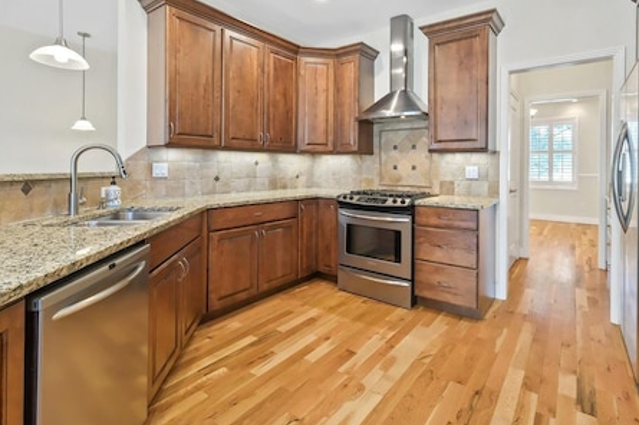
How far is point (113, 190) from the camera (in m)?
2.31
